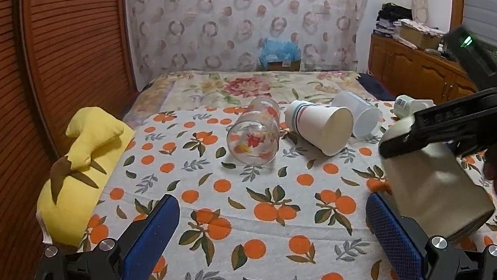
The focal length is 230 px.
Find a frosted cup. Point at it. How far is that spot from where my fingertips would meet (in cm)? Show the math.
Where the fingertips would meet: at (273, 190), depth ≈ 13.1 cm
Frosted cup: at (367, 115), depth ≈ 34.0 cm
Ahead = object depth - fingertip depth = 34.0 - 13.1 = 20.9 cm
Right of the fingertips ≈ 14.5 cm
Down from the fingertips ≈ -5.7 cm
Distance = √(ahead² + right² + down²) = √(20.9² + 14.5² + (-5.7)²) = 26.1 cm
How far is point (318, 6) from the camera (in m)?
1.958
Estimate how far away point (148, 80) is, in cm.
206.6
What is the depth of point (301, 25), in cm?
205.1
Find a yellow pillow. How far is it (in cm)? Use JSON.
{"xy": [93, 125], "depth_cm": 43.3}
